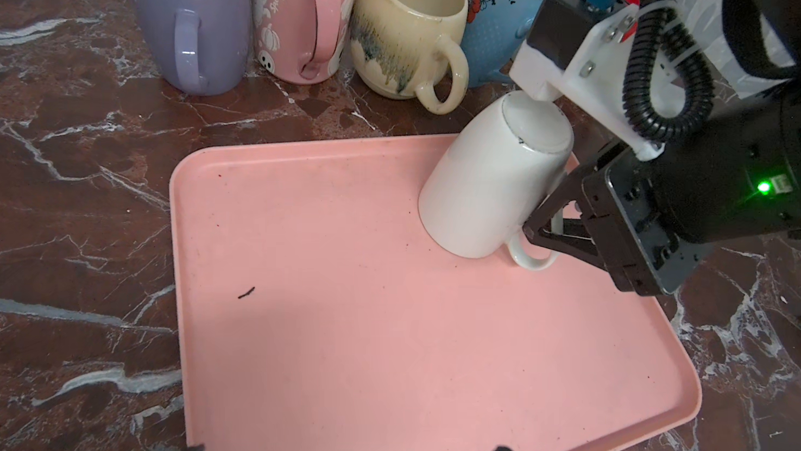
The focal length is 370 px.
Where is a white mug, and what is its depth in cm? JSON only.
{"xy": [492, 185], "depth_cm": 24.6}
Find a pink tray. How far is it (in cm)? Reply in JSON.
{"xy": [396, 361], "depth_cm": 25.8}
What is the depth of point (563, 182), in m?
0.22
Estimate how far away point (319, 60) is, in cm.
28.4
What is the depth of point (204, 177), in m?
0.28
